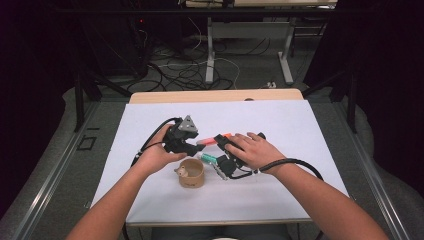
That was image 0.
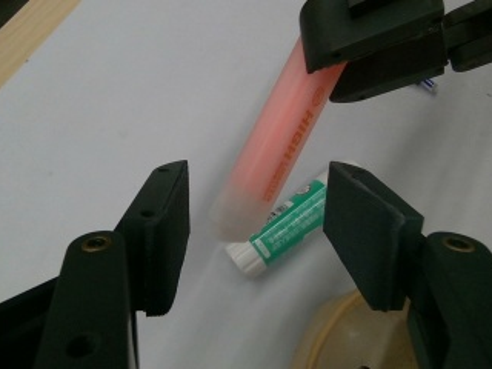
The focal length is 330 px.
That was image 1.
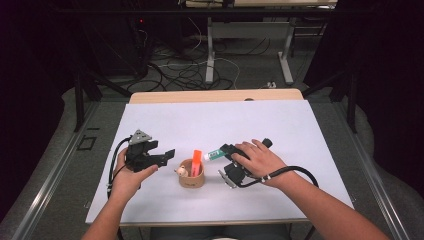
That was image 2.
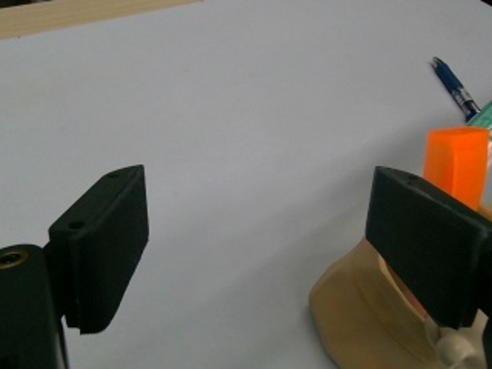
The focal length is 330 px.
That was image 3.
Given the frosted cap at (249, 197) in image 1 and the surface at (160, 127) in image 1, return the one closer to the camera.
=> The frosted cap at (249, 197) in image 1
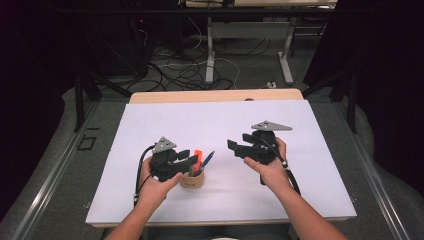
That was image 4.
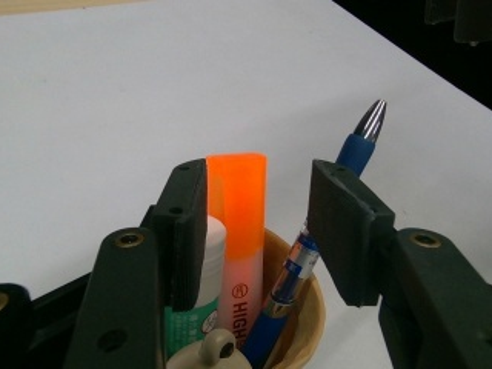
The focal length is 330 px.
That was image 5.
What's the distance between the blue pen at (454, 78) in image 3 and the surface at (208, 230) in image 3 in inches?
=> 12.0 inches
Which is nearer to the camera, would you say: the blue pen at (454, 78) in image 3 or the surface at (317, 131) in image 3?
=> The surface at (317, 131) in image 3
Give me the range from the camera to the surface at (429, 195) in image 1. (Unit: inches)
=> 8.6 inches
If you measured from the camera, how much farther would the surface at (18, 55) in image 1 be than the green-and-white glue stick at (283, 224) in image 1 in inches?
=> 5.8 inches
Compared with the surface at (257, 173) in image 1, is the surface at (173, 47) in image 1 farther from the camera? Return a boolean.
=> True
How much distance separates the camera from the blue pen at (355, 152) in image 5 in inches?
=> 4.4 inches
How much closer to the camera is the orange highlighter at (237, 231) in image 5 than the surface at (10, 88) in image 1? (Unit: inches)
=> 6.5 inches
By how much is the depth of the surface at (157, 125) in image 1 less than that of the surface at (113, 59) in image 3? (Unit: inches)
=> 1.6 inches
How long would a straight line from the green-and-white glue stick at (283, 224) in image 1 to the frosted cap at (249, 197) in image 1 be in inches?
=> 3.1 inches
